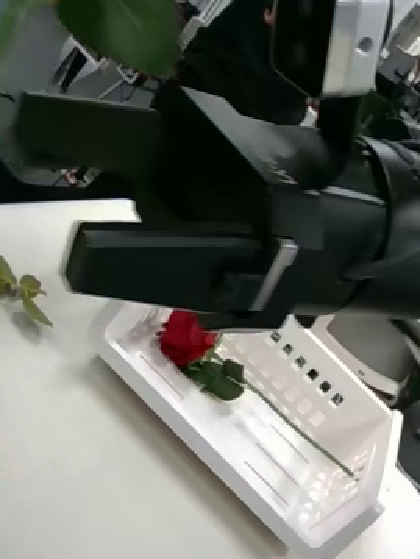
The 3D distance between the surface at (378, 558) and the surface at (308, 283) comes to 66.6 centimeters.
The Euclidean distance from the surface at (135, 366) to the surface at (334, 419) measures 34.0 centimeters.
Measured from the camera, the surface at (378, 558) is 76.8 centimeters away.
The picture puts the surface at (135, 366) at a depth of 67.2 centimeters.
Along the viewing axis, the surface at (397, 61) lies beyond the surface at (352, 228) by 81.5 centimeters.
